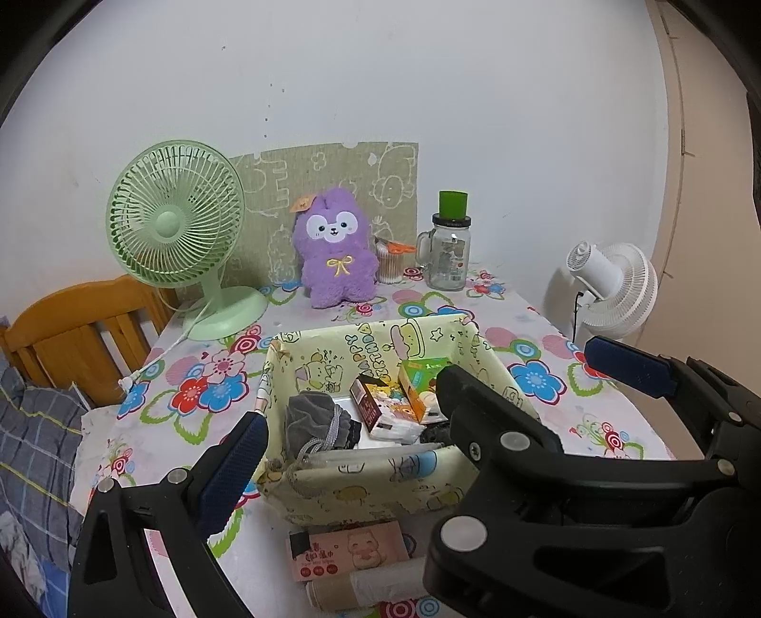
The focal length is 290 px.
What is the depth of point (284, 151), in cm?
45.7
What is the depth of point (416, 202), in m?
0.577
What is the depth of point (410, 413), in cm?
25.0
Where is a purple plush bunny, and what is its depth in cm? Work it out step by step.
Location: (335, 251)
Endpoints: (299, 255), (370, 240)
Span in pixels = √((370 - 299)² + (255 - 240)²) = 73 px
Real span ≈ 13.1 cm
Depth = focal length × real span / span in pixels = 290 × 13.1 / 73 = 52.0 cm
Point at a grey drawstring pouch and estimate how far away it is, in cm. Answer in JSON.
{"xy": [313, 422], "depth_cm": 21.5}
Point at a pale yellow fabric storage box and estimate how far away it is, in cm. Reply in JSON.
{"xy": [380, 495], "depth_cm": 16.7}
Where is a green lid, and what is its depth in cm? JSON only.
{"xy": [453, 205], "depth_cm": 46.8}
